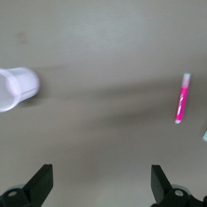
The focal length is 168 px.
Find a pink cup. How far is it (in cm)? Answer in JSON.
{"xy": [6, 88], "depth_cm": 42.5}
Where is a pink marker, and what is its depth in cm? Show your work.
Location: (182, 103)
Edges: (177, 123), (187, 73)
Span in the image = √((187 - 177)² + (123 - 73)²) = 51 px
Real span ≈ 13.5 cm
Depth = focal length × real span / span in the image = 168 × 13.5 / 51 = 44.5 cm
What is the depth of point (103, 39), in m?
0.402
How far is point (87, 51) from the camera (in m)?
0.410
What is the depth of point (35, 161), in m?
0.498
